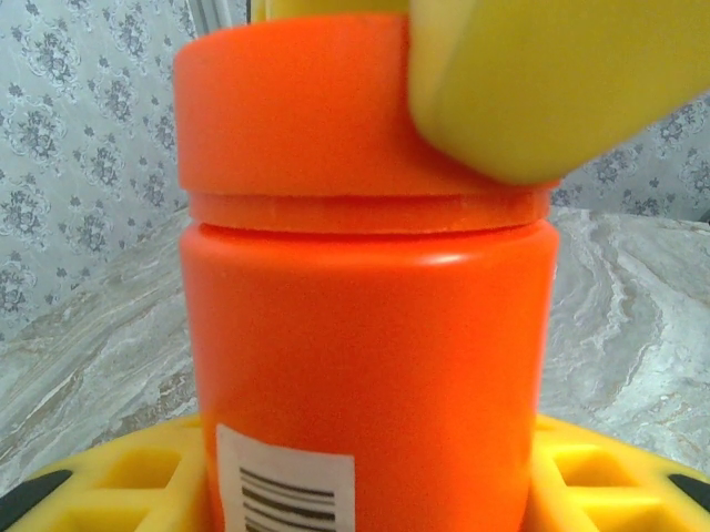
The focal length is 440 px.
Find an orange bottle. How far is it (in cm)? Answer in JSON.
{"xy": [365, 365], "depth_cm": 4.6}
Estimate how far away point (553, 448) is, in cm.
6.8
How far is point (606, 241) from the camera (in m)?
0.514
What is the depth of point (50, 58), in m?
0.472
